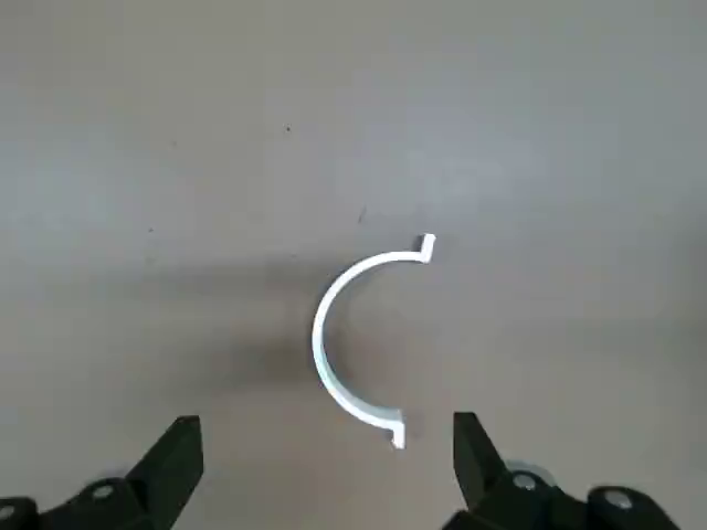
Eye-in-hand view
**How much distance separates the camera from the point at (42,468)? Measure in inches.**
16.1

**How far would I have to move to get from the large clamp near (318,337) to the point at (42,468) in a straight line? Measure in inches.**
11.9

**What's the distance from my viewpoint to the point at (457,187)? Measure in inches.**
14.7

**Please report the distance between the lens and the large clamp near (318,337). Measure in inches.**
14.9

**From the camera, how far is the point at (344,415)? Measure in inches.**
15.6

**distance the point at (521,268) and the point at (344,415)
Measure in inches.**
8.3

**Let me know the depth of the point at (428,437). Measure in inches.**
15.6

